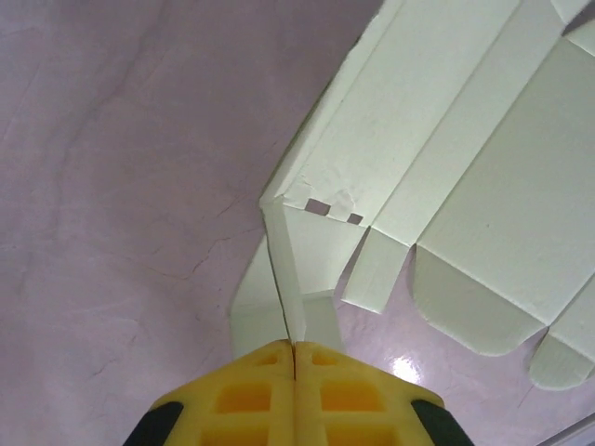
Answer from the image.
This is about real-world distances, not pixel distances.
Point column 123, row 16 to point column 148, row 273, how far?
0.168 m
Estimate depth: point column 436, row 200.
0.223 m
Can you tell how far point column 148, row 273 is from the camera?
0.249 m
